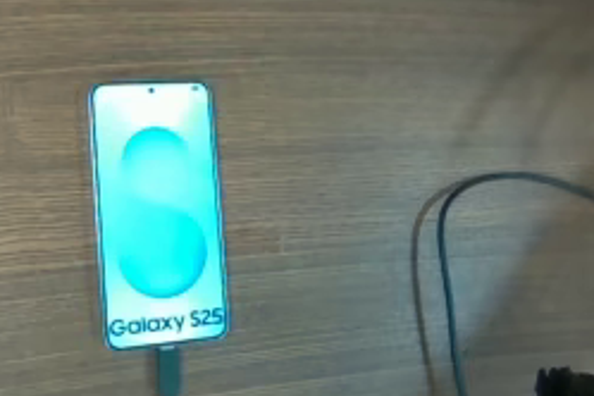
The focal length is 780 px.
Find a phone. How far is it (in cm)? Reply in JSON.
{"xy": [153, 118], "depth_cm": 43.6}
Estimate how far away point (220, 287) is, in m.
0.44
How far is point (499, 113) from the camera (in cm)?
51.8
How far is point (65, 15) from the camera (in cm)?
43.7
